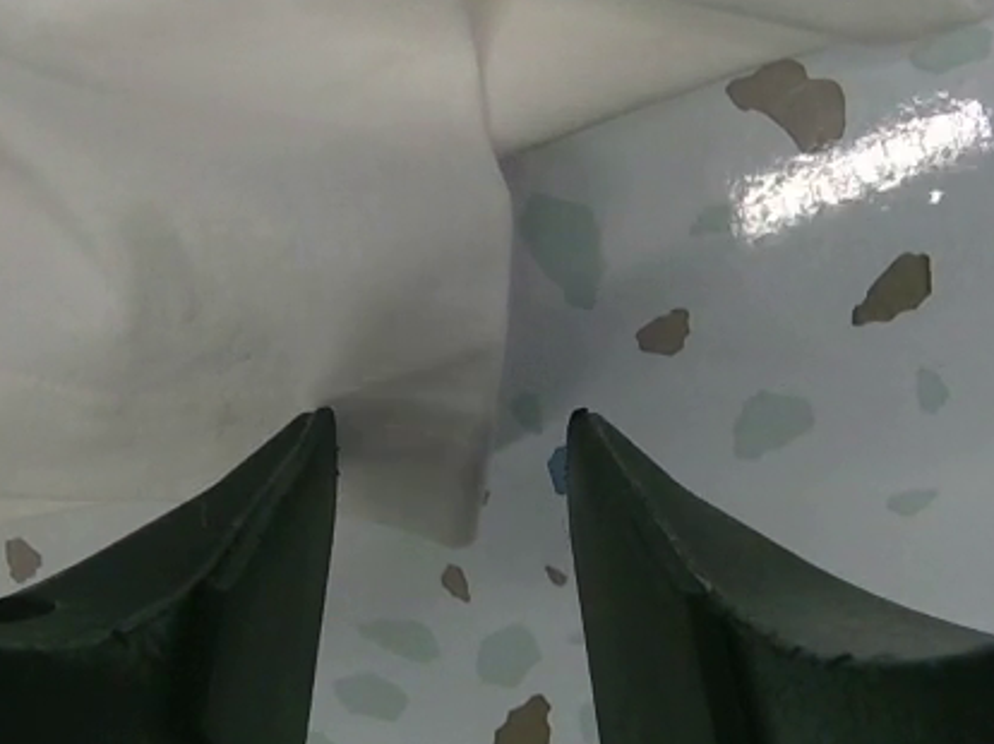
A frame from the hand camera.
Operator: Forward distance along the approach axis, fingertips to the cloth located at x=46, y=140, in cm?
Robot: The cloth located at x=46, y=140 is 2.1 cm ahead.
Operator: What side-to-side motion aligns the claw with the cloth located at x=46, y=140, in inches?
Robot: It comes to 2.2 in left.
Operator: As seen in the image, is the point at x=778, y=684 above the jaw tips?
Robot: No.
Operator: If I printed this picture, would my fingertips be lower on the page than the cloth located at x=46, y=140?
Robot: Yes.
